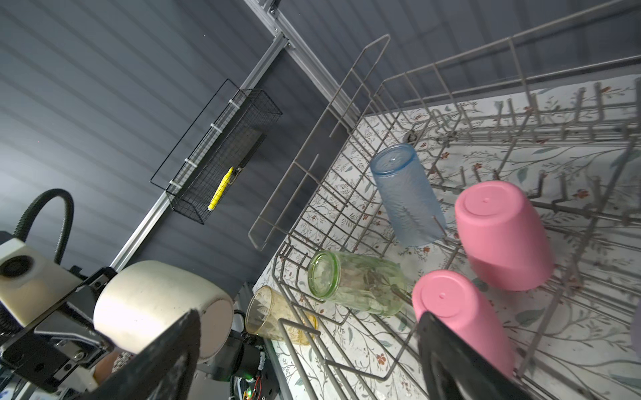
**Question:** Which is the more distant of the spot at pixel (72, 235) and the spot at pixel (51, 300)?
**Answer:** The spot at pixel (72, 235)

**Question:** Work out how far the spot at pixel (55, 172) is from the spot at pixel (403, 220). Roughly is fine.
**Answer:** 810 mm

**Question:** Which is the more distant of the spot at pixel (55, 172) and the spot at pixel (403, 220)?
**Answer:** The spot at pixel (55, 172)

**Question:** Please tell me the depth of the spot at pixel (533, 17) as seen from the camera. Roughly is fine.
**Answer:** 364 mm

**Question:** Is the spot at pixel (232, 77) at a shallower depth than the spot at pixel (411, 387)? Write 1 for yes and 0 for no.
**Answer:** 0

